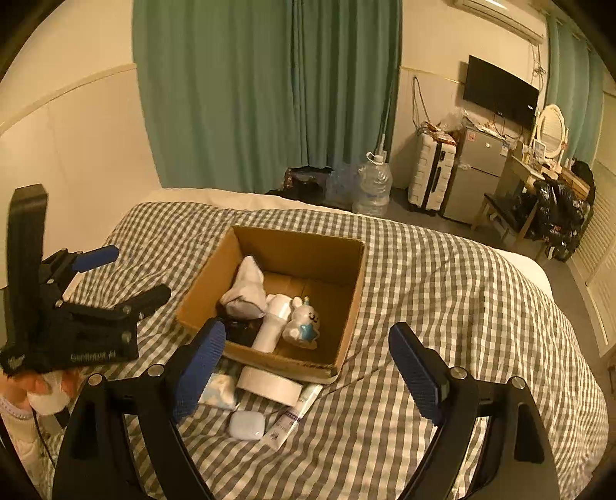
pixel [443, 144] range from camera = 1.37 metres.
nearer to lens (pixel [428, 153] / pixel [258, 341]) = Pixel [258, 341].
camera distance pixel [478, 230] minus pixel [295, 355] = 1.31 metres.
